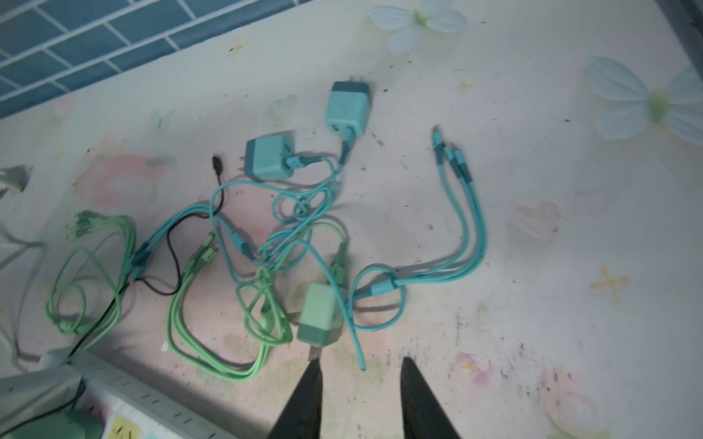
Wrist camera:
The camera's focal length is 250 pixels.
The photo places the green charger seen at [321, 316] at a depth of 198 mm.
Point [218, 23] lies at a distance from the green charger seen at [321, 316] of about 455 mm.
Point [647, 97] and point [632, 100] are 11 mm apart.
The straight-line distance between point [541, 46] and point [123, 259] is 529 mm.
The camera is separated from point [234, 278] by 265 mm.
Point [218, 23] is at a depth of 388 mm.
